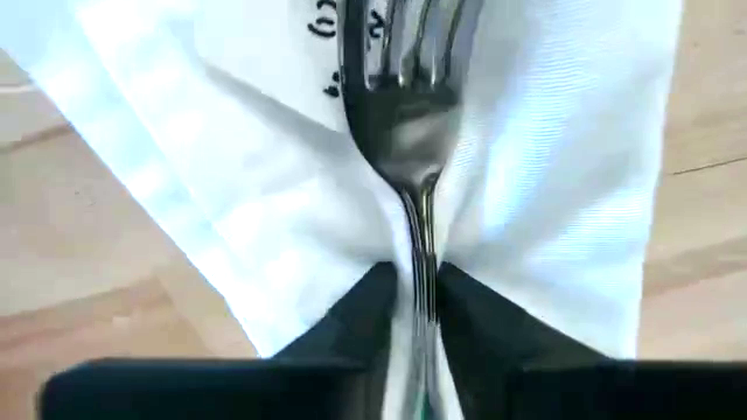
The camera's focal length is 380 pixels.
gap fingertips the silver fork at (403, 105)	50 mm
